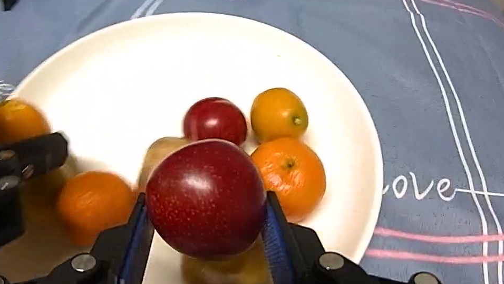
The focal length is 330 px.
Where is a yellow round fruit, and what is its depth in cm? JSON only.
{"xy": [279, 113], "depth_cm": 18.1}
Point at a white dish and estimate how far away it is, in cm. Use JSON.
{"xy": [121, 90], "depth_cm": 24.9}
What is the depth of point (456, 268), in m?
0.14
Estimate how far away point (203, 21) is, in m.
0.26
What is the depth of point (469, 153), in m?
0.19
